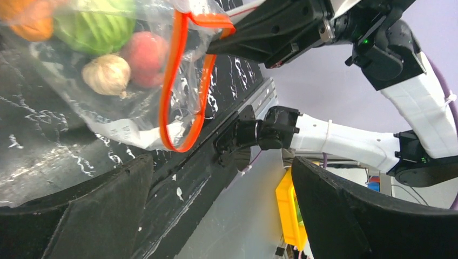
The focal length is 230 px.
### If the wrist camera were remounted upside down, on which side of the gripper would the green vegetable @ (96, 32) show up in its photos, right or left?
right

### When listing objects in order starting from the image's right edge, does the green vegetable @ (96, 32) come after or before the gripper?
after

